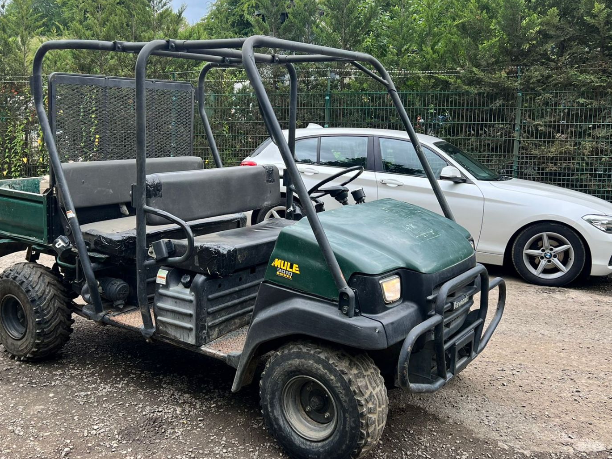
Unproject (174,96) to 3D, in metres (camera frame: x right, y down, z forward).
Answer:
(-1.06, -1.07, 5.17)

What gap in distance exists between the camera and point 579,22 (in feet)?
31.5

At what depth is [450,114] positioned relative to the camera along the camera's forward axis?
1006 centimetres

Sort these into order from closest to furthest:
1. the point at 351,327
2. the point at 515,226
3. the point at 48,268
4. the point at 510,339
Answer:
the point at 351,327 < the point at 48,268 < the point at 510,339 < the point at 515,226

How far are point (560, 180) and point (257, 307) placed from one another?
289 inches

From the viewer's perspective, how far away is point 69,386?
4.22 m

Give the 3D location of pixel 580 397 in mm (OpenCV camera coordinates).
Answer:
(1780, 1087, 4326)

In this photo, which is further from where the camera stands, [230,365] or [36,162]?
[36,162]

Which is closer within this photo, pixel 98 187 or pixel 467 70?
pixel 98 187

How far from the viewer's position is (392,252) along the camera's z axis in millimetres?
3251

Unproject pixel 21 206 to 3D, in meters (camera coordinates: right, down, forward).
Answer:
(-2.04, -0.16, 4.57)

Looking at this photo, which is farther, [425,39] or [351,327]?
[425,39]

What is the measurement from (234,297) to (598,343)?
3.20 m

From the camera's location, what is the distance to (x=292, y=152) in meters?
4.90

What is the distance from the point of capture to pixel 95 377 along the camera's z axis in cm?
436

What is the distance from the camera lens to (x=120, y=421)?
375 centimetres

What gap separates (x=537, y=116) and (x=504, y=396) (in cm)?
627

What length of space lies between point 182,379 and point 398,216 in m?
1.84

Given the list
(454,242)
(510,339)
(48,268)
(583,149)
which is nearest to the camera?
(454,242)

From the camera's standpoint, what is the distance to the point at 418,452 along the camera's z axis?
3528mm

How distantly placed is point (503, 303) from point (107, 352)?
9.31 feet

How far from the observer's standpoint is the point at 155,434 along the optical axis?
3616 millimetres

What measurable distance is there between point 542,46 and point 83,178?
7.70 m
